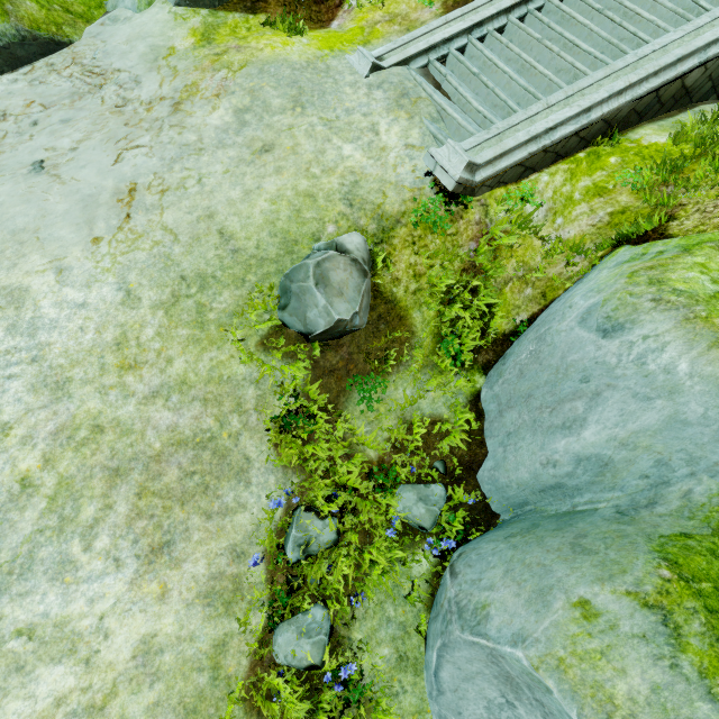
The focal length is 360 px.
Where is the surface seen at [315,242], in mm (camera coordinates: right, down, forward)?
(-598, -1583, 4848)

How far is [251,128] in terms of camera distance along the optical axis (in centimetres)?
512

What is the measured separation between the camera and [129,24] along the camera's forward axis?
5.96m

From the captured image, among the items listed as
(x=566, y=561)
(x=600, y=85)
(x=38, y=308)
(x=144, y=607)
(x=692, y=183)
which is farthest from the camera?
(x=600, y=85)

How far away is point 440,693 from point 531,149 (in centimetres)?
657

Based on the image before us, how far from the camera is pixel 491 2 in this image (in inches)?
240

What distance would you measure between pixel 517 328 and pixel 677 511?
289 cm

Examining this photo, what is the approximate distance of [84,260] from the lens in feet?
14.3

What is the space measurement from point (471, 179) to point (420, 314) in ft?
6.43

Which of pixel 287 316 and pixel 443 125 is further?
pixel 443 125

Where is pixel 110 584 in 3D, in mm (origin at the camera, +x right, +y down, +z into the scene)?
(-2602, 2356, 3760)

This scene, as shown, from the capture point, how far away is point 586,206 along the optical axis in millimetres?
5414

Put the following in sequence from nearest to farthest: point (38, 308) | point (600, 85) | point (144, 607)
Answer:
point (144, 607) → point (38, 308) → point (600, 85)

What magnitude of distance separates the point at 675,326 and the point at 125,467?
577 cm

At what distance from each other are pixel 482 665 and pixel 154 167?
663cm

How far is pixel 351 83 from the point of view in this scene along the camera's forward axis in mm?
5602

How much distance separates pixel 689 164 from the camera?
5008 mm

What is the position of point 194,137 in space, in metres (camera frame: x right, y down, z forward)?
(-2.29, -3.08, 5.00)

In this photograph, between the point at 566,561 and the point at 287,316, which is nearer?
the point at 566,561

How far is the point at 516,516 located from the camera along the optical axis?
4.38 metres

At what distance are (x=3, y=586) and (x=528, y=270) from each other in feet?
23.6

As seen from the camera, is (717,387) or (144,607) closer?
(717,387)

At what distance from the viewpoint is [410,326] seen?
5121 millimetres
